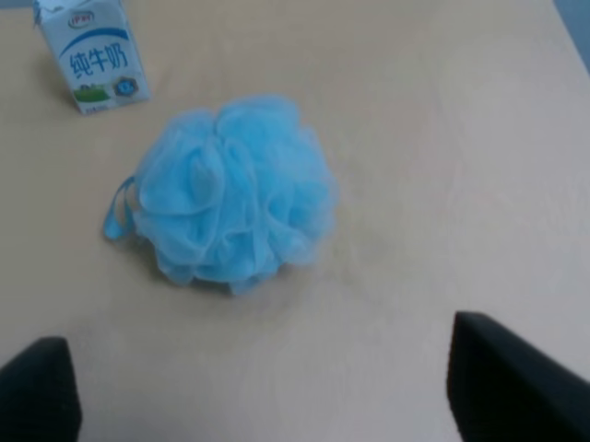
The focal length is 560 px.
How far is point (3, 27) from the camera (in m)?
0.569
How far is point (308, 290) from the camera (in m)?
0.412
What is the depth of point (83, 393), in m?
0.376
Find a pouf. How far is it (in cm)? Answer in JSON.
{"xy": [236, 192], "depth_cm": 34.1}
